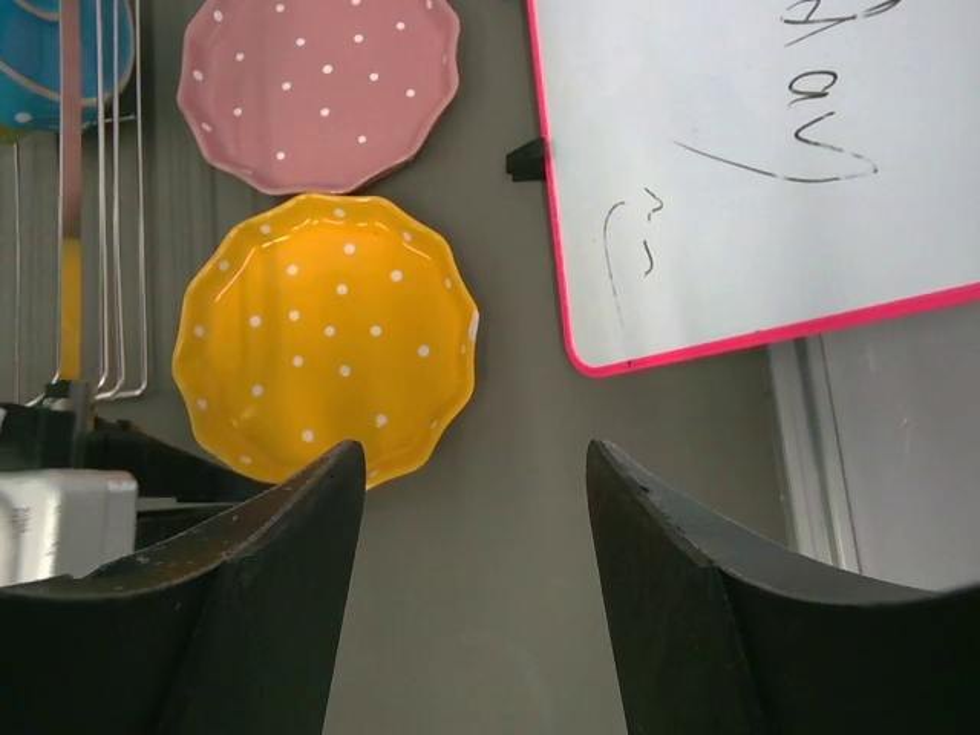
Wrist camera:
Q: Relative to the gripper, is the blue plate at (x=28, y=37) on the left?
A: Yes
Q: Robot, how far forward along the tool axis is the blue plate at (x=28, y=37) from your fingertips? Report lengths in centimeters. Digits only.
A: 26.8
